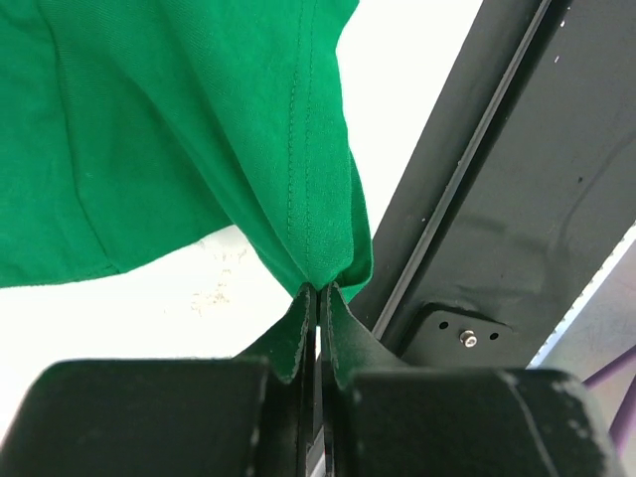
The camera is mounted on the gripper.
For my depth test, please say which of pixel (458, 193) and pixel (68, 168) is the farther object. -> Pixel (458, 193).
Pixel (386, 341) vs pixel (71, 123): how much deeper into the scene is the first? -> 8.5 cm.
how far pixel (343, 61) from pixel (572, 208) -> 15.8 cm.
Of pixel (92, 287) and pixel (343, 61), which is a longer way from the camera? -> Pixel (92, 287).
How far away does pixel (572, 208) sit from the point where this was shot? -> 22.5 cm.
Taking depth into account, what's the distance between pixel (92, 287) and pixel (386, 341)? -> 17.6 cm.
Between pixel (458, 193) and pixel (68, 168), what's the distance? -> 20.0 cm.
